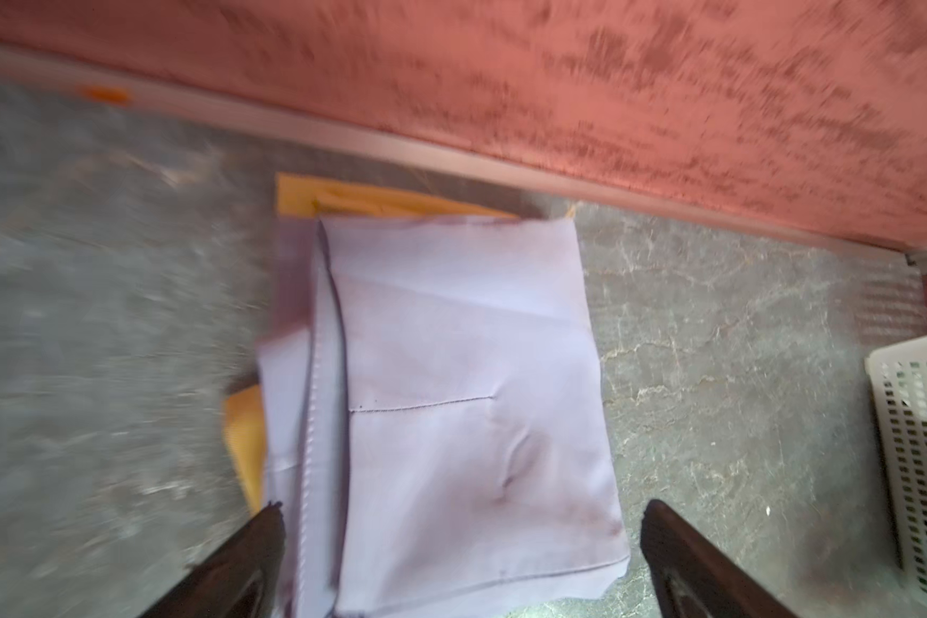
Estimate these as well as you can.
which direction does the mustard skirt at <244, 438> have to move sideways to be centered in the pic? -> right
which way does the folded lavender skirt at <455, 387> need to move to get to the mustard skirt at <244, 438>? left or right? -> left
